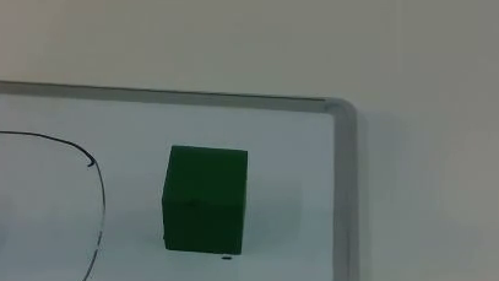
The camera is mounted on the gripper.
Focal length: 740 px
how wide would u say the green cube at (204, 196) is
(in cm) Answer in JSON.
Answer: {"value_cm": 5}
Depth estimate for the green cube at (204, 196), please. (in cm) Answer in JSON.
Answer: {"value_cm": 45}
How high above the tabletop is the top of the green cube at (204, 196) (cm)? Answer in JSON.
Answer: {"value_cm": 5}
